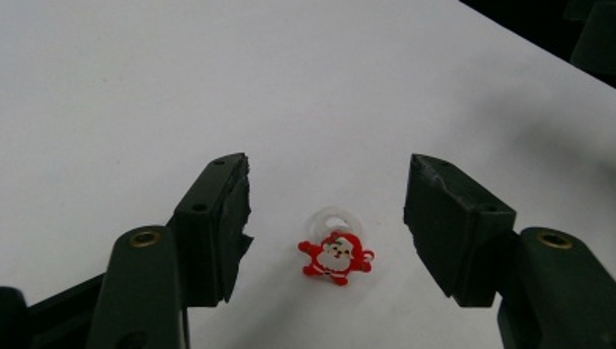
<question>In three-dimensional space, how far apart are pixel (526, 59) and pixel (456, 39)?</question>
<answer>68 mm</answer>
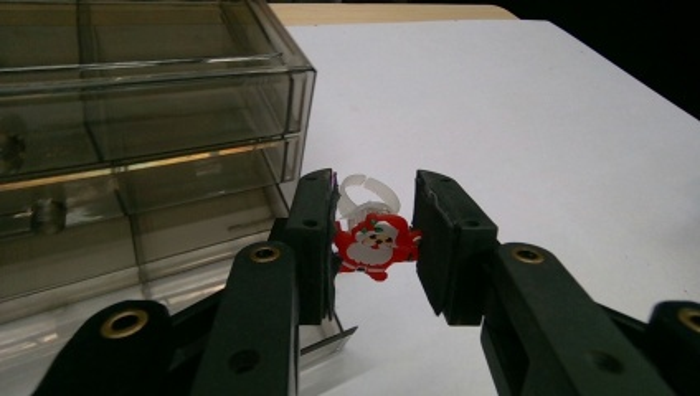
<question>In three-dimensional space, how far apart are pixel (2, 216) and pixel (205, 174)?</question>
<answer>72 mm</answer>
